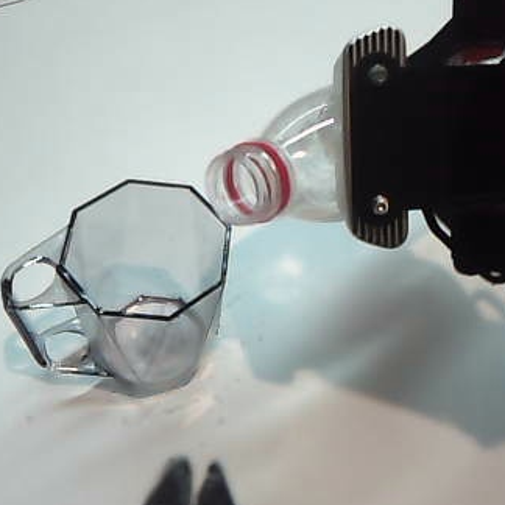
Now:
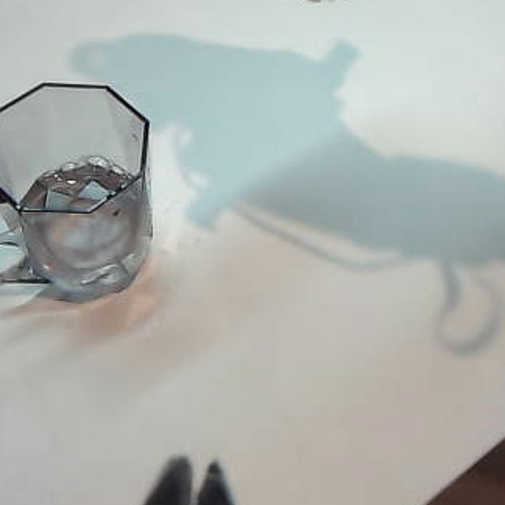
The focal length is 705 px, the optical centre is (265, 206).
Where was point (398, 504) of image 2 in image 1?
out of view
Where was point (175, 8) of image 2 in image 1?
[245, 96]
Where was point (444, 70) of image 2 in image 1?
out of view
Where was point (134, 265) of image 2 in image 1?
[195, 364]
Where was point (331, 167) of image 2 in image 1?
[395, 271]
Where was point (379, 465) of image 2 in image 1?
out of view
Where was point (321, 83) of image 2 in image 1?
hidden
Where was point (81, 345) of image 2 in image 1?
[137, 443]
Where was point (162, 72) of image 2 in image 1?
hidden
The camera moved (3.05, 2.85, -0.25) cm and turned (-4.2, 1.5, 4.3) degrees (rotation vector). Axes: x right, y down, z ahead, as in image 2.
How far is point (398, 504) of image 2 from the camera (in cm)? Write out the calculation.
Same point in image 1: out of view, so can't triangulate
Estimated depth: about 35.7 cm
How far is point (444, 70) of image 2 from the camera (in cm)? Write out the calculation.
Same point in image 1: out of view, so can't triangulate
Estimated depth: about 52.7 cm
